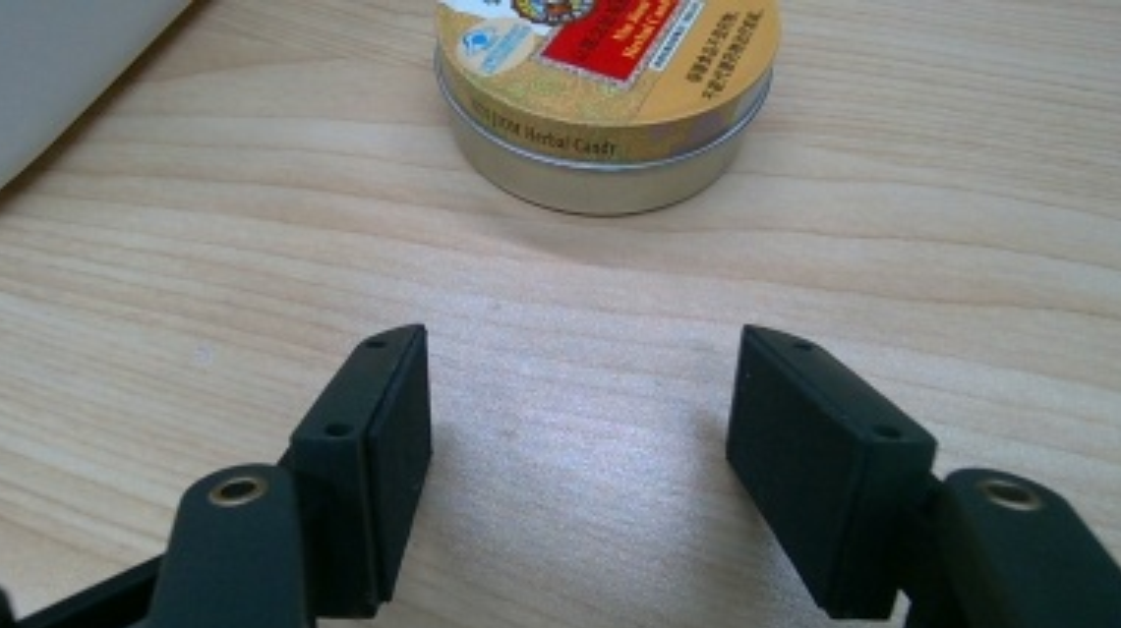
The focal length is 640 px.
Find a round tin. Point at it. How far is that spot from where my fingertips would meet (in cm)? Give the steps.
Where the fingertips would meet: pixel (580, 390), depth ≈ 11.2 cm
Round tin: pixel (606, 92), depth ≈ 11.7 cm
Forward = object depth − fingertip depth = 11.7 − 11.2 = 0.5 cm
Right of the fingertips ≈ 0.5 cm
Down from the fingertips ≈ -5.4 cm
Straight-line distance = √(forward² + right² + down²) = √(0.5² + 0.5² + (-5.4)²) = 5.4 cm
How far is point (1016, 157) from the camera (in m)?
0.141
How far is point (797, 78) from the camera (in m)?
0.155
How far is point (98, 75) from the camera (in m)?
0.144
